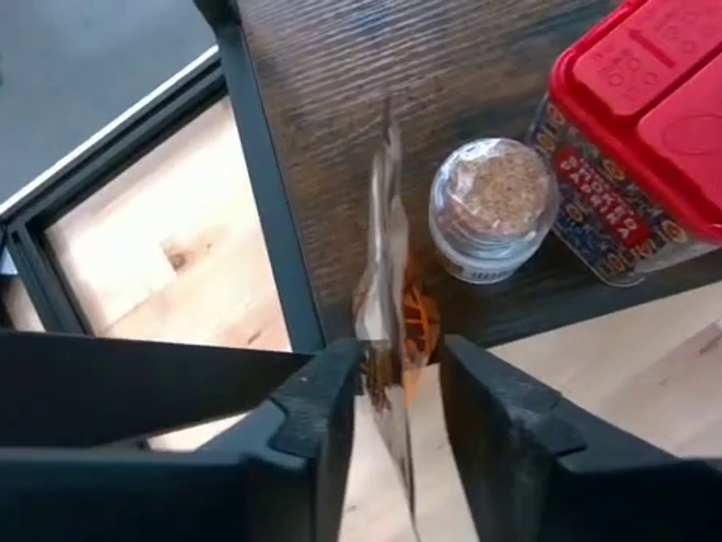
what is distance of the red-lidded jar at (x=683, y=128) to the camera
In centimeters, please. Answer in JSON.
Answer: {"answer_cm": 11.9}
Pixel (x=606, y=228) is how far from the red-lidded jar at (x=683, y=128) (centimeters)? Answer in JSON.
Answer: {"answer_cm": 4.2}
How far does pixel (x=719, y=172) lie from the point of view of this shot (centimeters)? Answer in JSON.
Answer: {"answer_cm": 11.6}
Depth estimate for pixel (x=600, y=374), please. In centimeters, please. Answer in JSON.
Answer: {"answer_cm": 29.0}
Does the camera see pixel (x=497, y=131) at a greater distance than pixel (x=181, y=175)? Answer in JSON.
Answer: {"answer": false}
Please report the distance between the lens and pixel (x=291, y=139). In centimeters, please. Answer in JSON.
Answer: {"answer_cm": 22.1}
